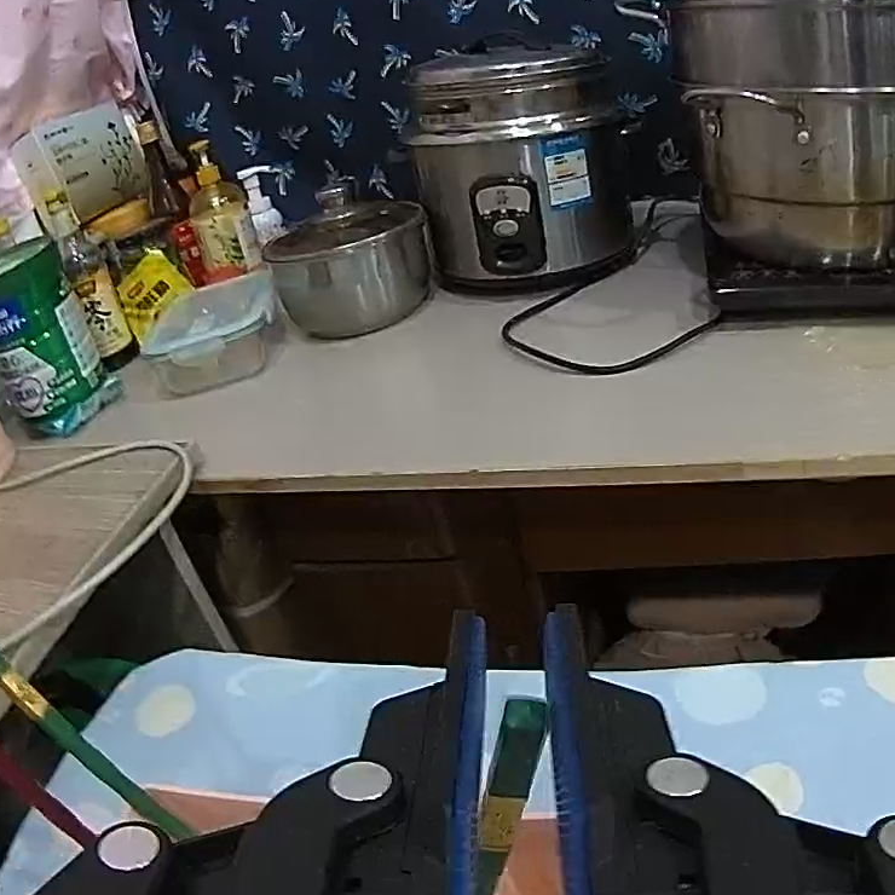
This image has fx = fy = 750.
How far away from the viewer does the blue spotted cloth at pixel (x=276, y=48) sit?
977 mm.
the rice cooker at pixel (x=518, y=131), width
227 mm.
